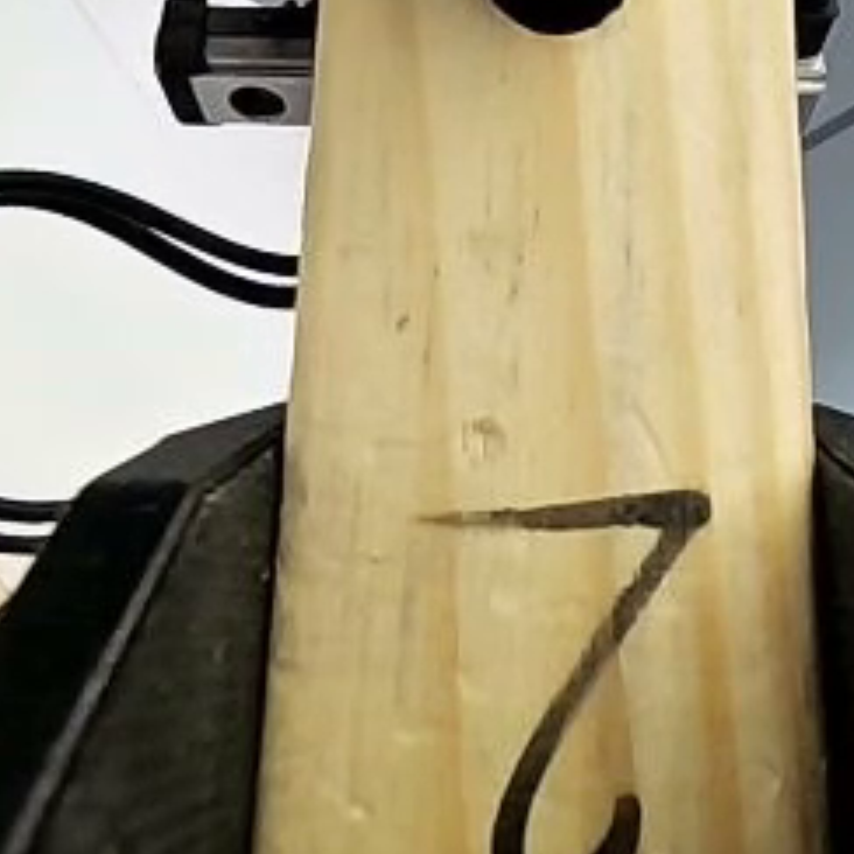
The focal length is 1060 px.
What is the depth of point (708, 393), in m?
0.08
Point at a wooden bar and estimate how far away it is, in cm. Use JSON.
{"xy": [540, 834], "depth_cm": 7.3}
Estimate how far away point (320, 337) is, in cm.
8.5
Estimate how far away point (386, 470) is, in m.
0.08
